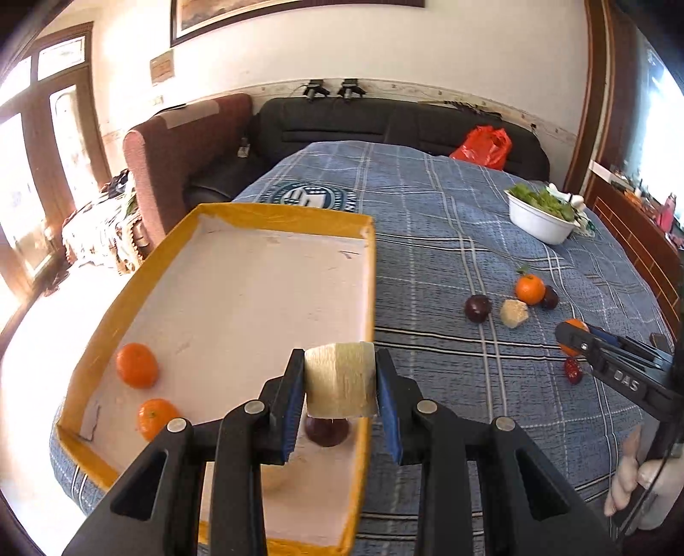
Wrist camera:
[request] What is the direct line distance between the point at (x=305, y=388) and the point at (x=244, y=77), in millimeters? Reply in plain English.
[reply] The 3D distance between the point at (x=305, y=388) and the point at (x=244, y=77) comes to 2105mm.
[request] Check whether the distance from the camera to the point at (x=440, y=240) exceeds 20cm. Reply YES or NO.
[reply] YES
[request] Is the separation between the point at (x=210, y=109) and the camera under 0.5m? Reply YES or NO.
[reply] NO
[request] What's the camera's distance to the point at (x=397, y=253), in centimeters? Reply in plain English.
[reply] The z-distance from the camera to the point at (x=397, y=253) is 31.4cm.
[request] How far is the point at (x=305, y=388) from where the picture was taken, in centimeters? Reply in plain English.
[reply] The estimated depth of the point at (x=305, y=388) from the camera is 10.3cm.
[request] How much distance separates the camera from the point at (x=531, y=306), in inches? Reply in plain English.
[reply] The z-distance from the camera to the point at (x=531, y=306) is 10.1in.
